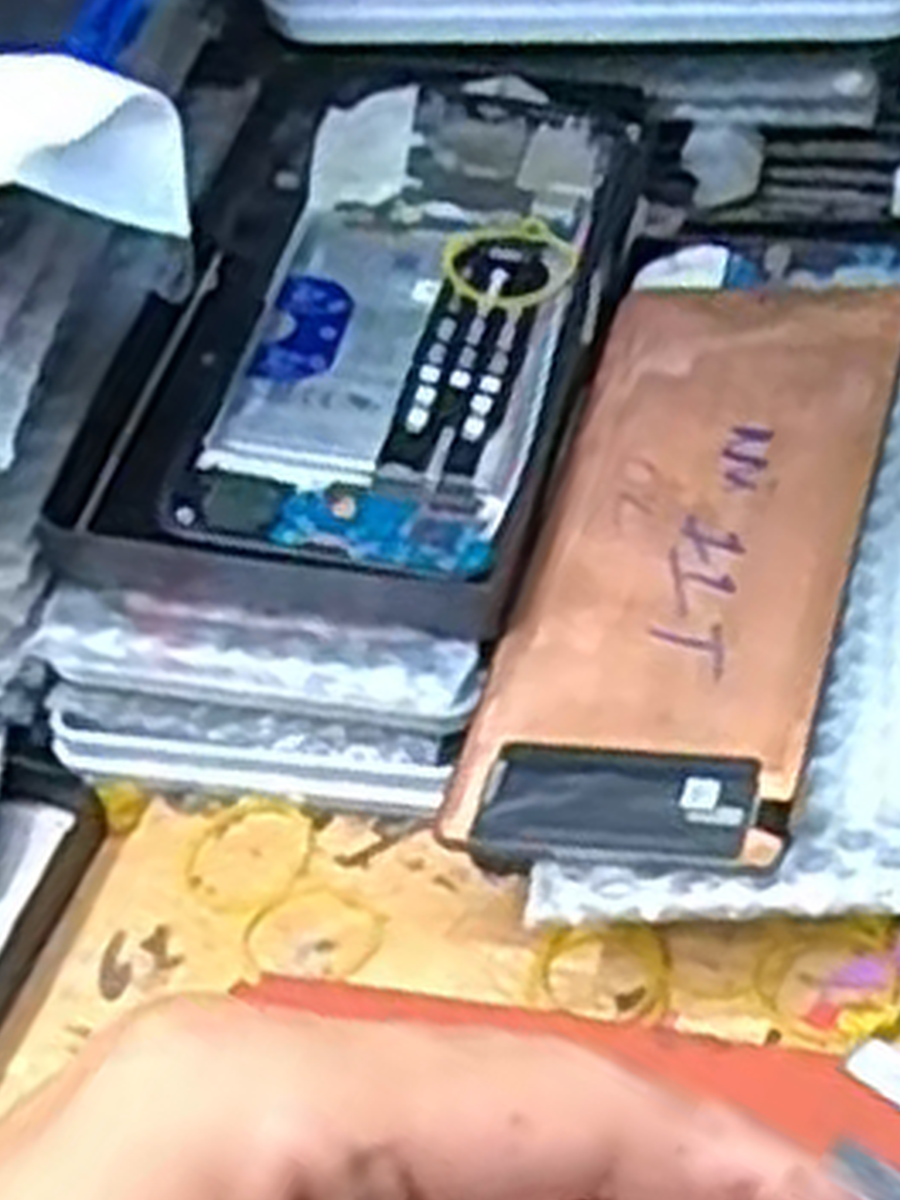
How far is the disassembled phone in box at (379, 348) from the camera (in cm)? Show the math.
Endpoints: (447, 76), (259, 609)
Physical size ≈ 13.3 cm
Size in pixels = √((447 − 259)² + (609 − 76)²) = 565 px
Focal length ≈ 2010 px
Depth = focal length × physical size / size in pixels = 2010 × 13.3 / 565 = 47.3 cm
